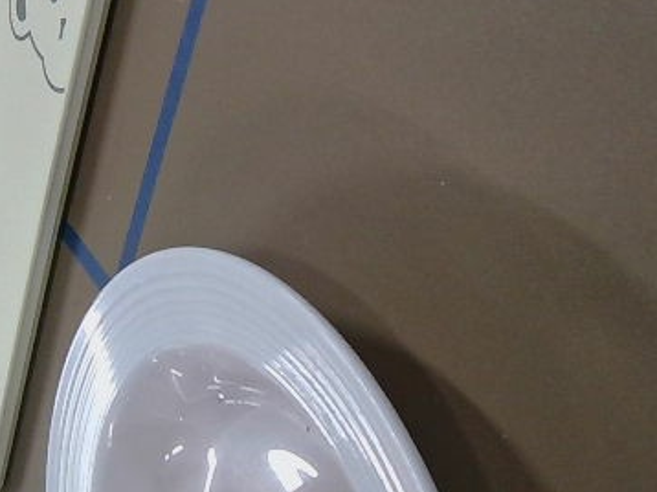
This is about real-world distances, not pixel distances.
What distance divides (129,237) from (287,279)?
0.343 feet

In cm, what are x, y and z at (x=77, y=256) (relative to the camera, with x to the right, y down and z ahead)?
(-11.5, 0.5, 38.7)

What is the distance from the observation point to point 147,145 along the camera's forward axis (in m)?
0.34

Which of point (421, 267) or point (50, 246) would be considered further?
point (50, 246)

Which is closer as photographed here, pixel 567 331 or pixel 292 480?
pixel 567 331

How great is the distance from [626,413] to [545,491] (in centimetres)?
2.9

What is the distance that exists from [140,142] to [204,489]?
13.9 centimetres

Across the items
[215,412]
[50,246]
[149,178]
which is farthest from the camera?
[50,246]

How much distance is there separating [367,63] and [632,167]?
86 mm

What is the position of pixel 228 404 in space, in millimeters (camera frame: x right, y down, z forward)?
(-32, 50, 270)

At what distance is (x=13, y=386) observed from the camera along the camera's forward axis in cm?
42.8

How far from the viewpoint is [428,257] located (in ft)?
0.74

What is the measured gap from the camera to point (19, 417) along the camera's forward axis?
44.8 cm

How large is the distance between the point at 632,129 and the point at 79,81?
0.825 ft

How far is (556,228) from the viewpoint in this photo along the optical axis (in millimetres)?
197

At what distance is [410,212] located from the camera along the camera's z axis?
0.23 metres

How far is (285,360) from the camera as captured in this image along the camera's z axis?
0.727 ft

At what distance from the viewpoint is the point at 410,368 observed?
23.2cm

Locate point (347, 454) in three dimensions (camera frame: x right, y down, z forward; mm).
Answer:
(4, 49, 203)

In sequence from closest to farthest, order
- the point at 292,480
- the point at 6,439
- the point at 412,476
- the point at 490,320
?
the point at 412,476
the point at 490,320
the point at 292,480
the point at 6,439

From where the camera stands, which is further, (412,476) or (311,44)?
(311,44)

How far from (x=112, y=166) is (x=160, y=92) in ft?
0.16

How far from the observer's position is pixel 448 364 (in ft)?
0.73
